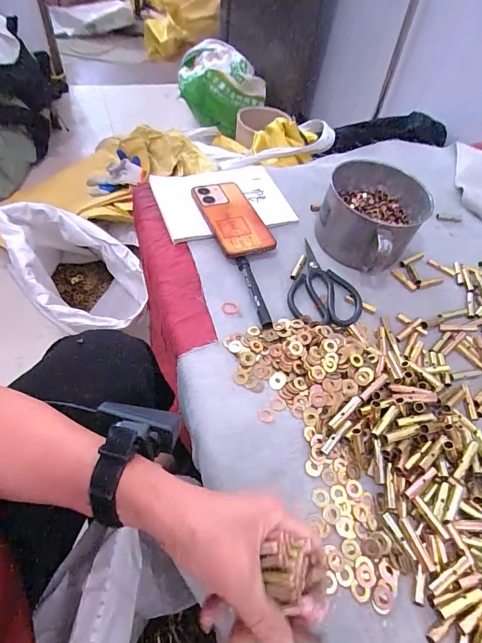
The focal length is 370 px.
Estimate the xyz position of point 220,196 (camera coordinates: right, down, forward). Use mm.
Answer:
(-31, -189, 554)

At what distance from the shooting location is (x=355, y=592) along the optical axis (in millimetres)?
312

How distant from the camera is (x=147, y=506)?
0.849 ft

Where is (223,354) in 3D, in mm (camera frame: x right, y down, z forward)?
(-20, 38, 426)

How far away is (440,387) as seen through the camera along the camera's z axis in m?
0.422

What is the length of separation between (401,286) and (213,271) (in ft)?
0.873

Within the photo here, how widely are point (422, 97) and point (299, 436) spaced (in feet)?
3.333

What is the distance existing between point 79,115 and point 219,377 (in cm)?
125.3

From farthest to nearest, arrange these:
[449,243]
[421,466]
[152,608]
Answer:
[449,243] > [152,608] > [421,466]

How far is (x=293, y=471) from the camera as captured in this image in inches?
14.16

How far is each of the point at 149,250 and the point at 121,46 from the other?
4.252ft

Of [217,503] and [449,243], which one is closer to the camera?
[217,503]

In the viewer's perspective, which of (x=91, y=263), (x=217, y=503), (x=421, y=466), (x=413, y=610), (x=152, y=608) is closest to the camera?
(x=217, y=503)

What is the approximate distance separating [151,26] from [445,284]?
48.87 inches

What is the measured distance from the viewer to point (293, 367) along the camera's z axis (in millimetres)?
418

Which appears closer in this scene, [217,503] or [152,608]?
[217,503]

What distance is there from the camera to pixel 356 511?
34.7 centimetres

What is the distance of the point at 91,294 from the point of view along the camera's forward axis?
0.944 m

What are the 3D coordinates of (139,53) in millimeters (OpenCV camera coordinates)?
(-388, -1027, 1398)

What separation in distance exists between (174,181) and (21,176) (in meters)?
0.809

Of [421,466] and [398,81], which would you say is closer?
[421,466]

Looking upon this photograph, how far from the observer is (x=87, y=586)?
0.327 meters

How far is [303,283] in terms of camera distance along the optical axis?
500 millimetres
